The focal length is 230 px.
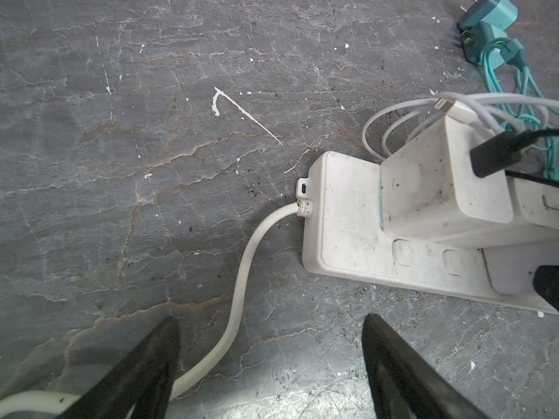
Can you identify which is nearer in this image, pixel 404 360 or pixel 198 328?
pixel 404 360

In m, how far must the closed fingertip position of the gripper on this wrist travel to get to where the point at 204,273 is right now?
0.070

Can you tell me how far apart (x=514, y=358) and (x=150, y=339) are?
27.3cm

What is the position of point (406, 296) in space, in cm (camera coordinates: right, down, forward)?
(9.8, 6.3, 18.7)

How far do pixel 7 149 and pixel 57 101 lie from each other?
0.040 meters

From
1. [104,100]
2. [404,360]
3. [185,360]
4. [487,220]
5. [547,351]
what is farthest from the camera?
[547,351]

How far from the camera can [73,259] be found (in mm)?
132

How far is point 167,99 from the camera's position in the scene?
0.172 meters

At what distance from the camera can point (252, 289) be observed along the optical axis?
15.6 centimetres

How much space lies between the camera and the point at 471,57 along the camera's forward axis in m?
0.299

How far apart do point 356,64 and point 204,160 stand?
0.624 ft

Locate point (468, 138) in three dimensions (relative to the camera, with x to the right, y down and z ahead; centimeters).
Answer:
(9.6, -3.4, 12.0)

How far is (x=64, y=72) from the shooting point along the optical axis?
0.509 feet

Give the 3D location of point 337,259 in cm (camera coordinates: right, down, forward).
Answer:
(3.5, 2.8, 14.6)

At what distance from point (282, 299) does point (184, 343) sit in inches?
2.49

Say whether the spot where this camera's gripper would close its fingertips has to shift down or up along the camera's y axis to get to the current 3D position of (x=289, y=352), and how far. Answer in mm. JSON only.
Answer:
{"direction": "down", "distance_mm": 38}

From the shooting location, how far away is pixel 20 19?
15.5 centimetres

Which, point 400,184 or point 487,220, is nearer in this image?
point 487,220

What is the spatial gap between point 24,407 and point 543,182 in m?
0.275

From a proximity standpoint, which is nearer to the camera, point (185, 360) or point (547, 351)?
point (185, 360)

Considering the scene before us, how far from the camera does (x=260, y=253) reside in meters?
0.163

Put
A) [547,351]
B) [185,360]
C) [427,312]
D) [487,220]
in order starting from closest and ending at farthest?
[487,220]
[185,360]
[427,312]
[547,351]

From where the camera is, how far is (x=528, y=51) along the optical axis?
0.363m

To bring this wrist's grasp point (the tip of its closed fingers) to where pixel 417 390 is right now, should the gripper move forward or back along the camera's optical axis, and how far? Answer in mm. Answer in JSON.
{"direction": "back", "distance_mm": 33}

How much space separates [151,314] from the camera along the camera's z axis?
13.6cm

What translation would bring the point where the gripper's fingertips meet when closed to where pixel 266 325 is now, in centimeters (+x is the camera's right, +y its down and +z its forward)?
(-0.5, 2.3, 5.7)

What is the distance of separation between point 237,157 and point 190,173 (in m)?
0.036
